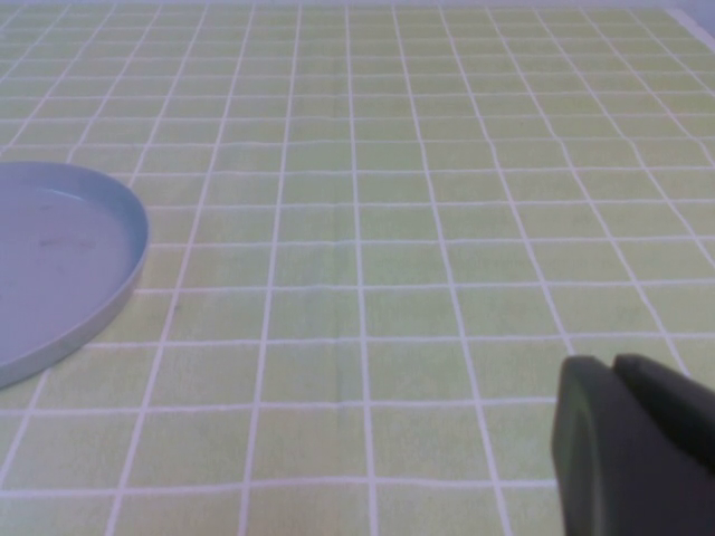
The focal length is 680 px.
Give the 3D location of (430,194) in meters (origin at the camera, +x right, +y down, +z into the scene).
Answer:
(0.050, -0.059, 0.453)

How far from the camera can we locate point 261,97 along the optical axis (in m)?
0.56

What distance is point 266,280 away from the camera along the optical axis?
38.0cm

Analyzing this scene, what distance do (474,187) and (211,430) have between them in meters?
0.25

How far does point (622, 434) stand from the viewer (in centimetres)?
8.7

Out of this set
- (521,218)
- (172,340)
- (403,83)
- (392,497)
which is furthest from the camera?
(403,83)

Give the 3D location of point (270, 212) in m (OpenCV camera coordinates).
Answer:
(-0.054, -0.045, 0.434)

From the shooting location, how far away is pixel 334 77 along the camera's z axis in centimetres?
59.9

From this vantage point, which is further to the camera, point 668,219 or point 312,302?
point 668,219

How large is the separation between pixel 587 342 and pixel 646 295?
0.06 meters

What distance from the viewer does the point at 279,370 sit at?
32.8 centimetres

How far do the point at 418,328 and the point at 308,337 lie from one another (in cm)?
5.7

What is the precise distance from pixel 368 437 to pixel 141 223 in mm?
201

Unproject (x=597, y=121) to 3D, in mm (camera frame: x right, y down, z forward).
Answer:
(190, -127, 538)

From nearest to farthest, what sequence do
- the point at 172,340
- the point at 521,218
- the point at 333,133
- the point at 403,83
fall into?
1. the point at 172,340
2. the point at 521,218
3. the point at 333,133
4. the point at 403,83

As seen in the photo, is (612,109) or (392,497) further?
(612,109)

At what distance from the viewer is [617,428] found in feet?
0.29

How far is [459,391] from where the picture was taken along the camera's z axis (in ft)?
1.05

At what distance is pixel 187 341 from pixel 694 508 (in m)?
0.30

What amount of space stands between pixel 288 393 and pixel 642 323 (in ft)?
0.62

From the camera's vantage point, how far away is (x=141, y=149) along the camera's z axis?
49.4 centimetres

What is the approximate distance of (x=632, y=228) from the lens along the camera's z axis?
1.392 feet
